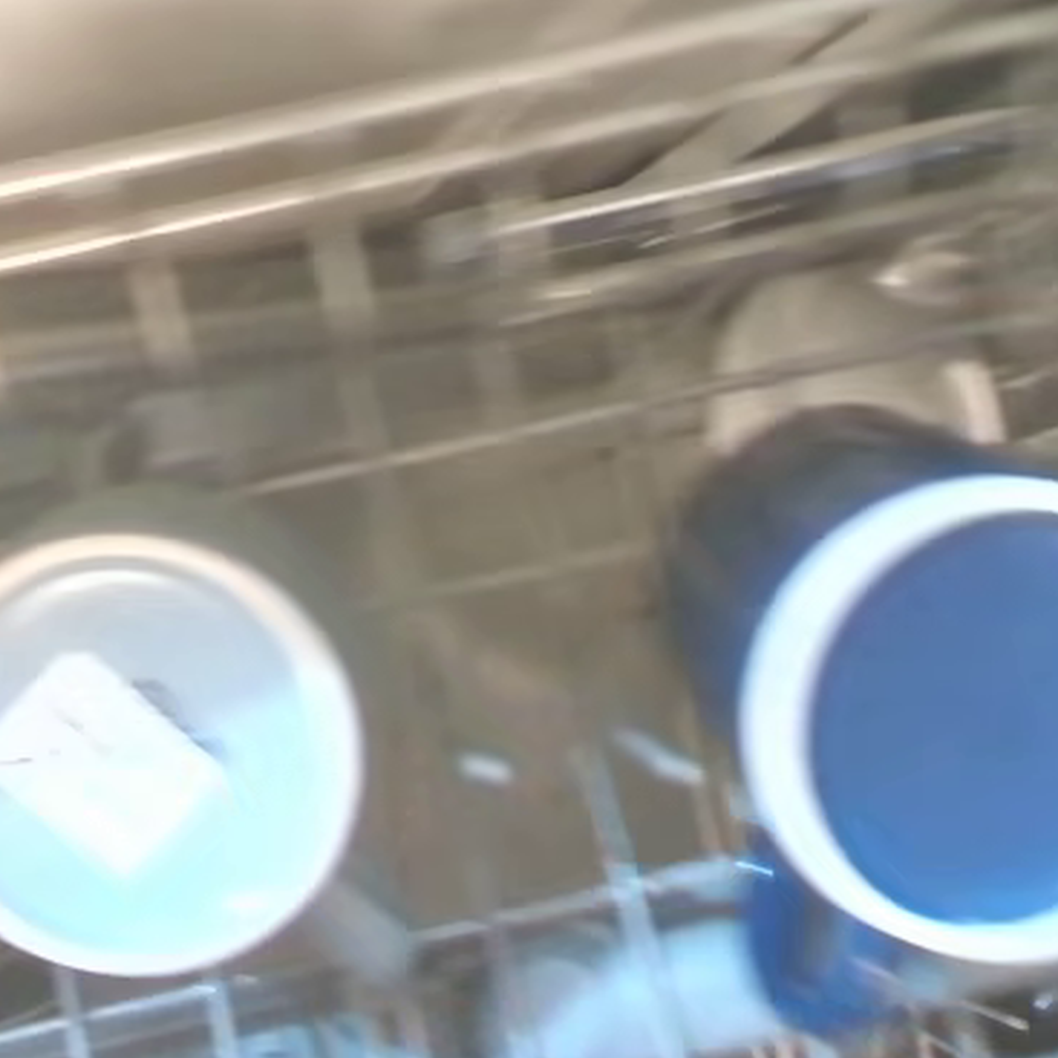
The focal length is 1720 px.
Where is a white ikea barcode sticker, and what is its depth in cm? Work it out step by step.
Position in the image: (82, 750)
Endpoints: (21, 696), (174, 832)
Apparent size = sqrt((174 - 21)**2 + (832 - 696)**2) = 205 px
True size ~ 3.5 cm
Distance from the camera = focal length * true size / apparent size = 1720 * 3.5 / 205 = 29.4 cm
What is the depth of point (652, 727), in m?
0.414
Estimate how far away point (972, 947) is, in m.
0.303
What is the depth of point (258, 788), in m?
0.296
